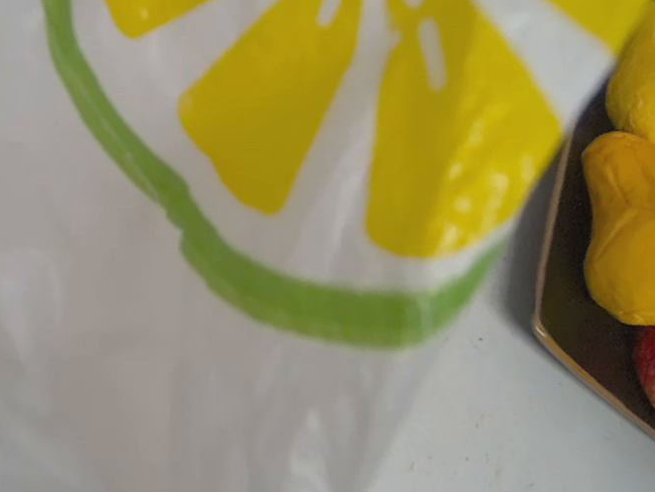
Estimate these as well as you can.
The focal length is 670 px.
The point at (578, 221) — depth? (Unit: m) 0.366 m
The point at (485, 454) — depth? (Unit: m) 0.328 m
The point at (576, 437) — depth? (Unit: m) 0.371 m
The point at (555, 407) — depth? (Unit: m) 0.362 m
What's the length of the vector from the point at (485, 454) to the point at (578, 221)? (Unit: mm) 116 mm
